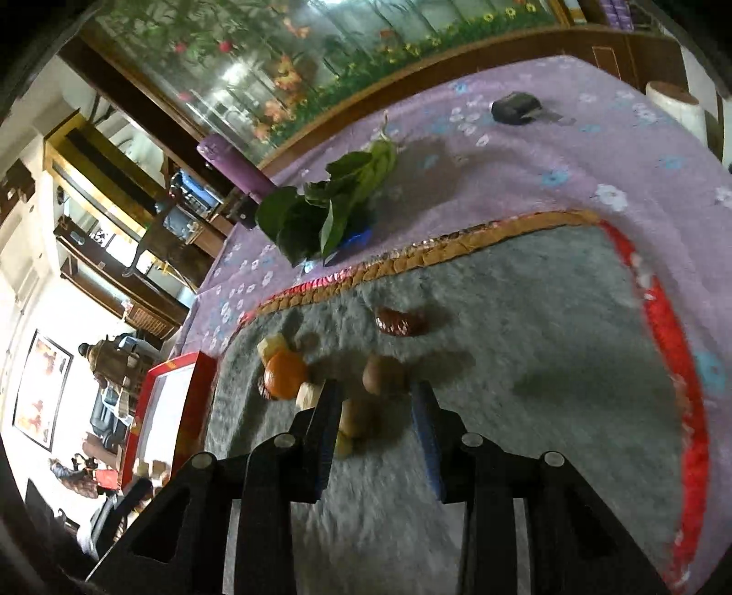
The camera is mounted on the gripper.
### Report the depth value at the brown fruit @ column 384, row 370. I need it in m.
It's roughly 0.150 m from the lens.

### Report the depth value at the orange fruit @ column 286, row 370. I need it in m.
It's roughly 0.186 m from the lens.

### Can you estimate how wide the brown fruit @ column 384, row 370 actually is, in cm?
Around 2.4 cm, I'd say.

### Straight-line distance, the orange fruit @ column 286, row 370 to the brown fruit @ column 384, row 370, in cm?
It comes to 7.6 cm.

